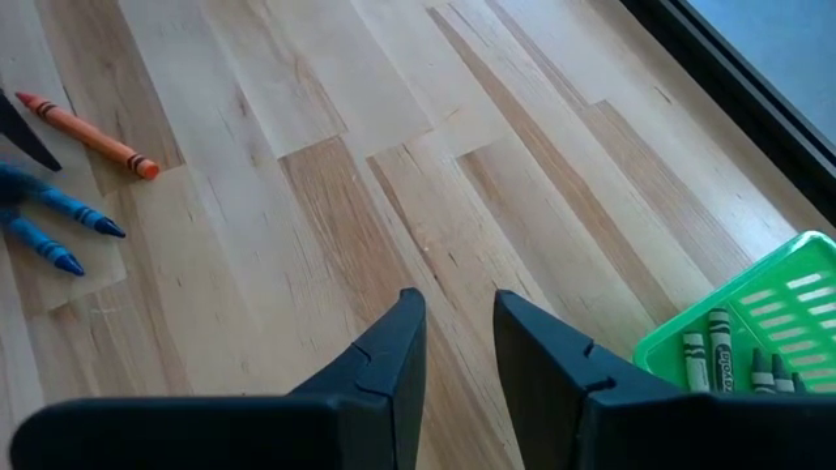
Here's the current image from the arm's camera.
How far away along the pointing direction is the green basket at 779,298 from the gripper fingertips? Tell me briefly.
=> 0.085 meters or so.
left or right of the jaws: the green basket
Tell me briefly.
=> Going by the photo, right.
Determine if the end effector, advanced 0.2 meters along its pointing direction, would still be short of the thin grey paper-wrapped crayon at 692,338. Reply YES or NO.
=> NO
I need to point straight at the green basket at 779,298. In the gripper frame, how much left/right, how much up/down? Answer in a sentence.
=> It's 0.161 meters right and 0.045 meters down in the gripper's frame.
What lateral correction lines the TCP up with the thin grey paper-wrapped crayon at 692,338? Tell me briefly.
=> 0.124 meters right.
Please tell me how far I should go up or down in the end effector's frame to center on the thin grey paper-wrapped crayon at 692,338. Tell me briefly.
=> 0.068 meters down.
